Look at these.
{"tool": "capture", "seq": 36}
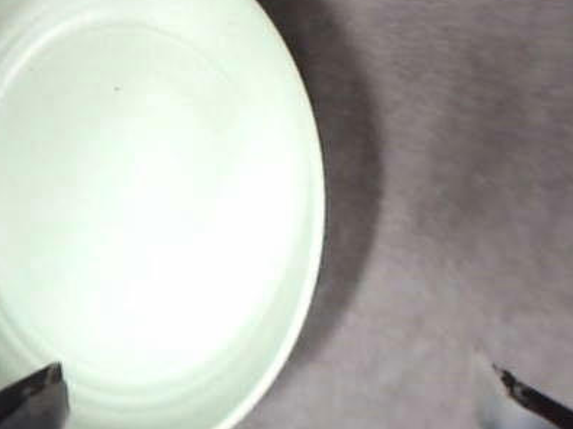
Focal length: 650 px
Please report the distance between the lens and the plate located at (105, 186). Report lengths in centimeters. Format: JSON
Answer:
{"answer_cm": 25.8}
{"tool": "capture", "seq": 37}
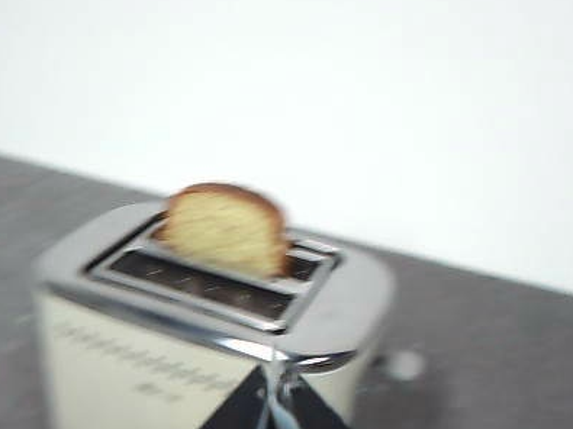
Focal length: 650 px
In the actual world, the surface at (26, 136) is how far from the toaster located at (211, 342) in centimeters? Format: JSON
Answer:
{"answer_cm": 73.8}
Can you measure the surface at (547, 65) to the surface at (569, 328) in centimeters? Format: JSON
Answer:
{"answer_cm": 29.1}
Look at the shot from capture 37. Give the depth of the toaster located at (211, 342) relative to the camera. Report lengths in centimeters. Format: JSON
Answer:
{"answer_cm": 40.4}
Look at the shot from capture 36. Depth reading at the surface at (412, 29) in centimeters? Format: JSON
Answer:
{"answer_cm": 21.8}
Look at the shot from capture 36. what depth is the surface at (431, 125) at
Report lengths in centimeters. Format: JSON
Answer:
{"answer_cm": 21.5}
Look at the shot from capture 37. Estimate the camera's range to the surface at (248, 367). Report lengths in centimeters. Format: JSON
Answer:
{"answer_cm": 39.9}
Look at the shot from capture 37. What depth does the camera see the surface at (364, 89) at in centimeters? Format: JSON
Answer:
{"answer_cm": 80.0}
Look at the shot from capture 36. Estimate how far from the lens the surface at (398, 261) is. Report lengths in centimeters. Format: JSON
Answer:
{"answer_cm": 21.9}
